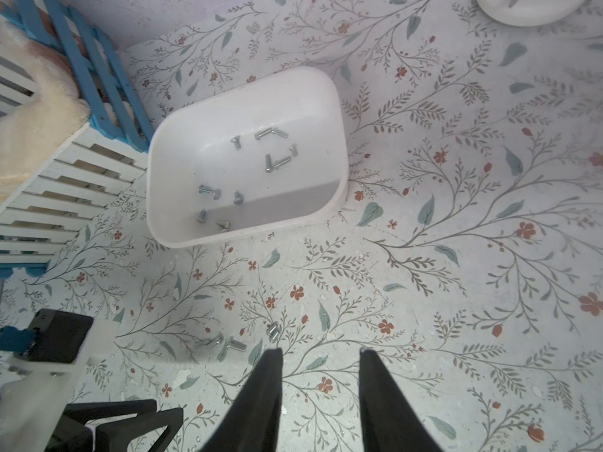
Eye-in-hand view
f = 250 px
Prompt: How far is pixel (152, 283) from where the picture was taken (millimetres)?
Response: ~384 mm

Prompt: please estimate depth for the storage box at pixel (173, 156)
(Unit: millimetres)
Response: ~356 mm

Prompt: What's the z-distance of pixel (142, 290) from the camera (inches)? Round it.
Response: ~15 in

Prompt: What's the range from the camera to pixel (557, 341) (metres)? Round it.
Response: ~0.21 m

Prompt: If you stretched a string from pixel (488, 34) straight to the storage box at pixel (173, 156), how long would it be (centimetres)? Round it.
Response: ~41 cm

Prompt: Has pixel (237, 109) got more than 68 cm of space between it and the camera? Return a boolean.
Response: false

